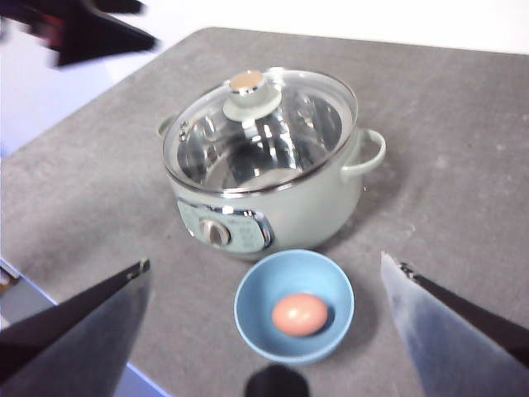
Prompt: If someone viewed this photo upside down, would the egg at (299,313) look higher than the steamer to them?
Options: yes | no
Response: yes

Prompt: If the image is covered over from the top downward, is the steamer hidden before the egg at (299,313)?
Options: yes | no
Response: yes

